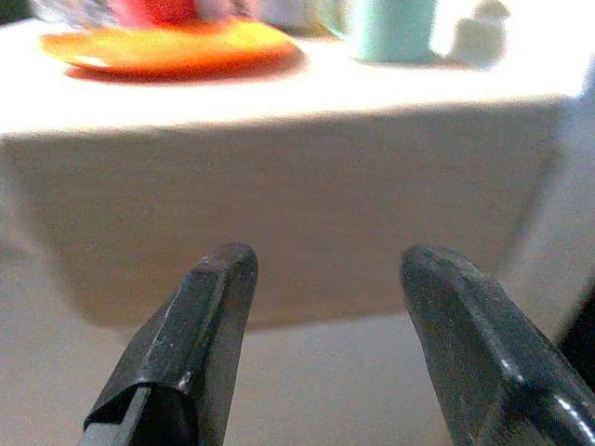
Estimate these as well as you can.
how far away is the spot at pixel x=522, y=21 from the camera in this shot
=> About 283 mm
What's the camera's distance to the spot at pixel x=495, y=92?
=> About 247 mm
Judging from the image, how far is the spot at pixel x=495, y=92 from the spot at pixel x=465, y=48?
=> About 111 mm
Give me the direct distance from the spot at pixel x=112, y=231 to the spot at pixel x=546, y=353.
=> About 239 mm
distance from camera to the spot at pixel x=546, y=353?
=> About 60 mm
